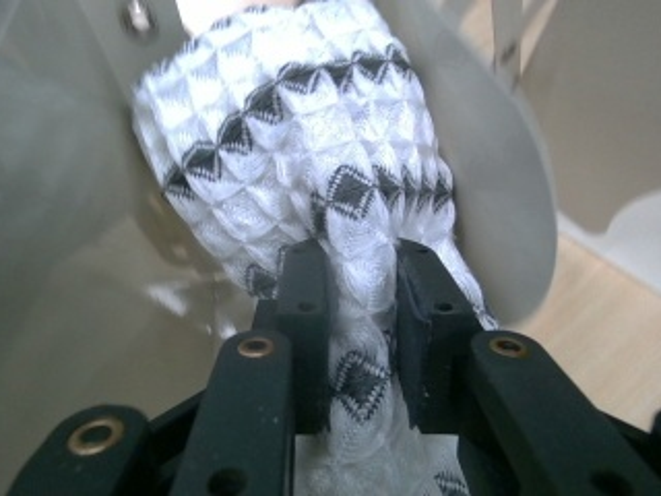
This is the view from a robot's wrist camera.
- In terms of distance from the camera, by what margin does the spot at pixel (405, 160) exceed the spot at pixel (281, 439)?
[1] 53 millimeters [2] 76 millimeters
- 1
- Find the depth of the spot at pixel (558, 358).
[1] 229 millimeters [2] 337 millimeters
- 1
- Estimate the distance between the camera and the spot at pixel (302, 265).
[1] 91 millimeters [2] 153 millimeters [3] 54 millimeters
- 1
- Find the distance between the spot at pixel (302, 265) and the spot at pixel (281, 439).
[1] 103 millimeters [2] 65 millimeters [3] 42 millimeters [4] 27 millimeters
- 3
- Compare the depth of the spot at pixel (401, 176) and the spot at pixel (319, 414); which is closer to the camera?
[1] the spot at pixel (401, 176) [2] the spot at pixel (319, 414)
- 2
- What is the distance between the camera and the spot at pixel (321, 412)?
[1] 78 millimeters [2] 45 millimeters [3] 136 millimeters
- 1
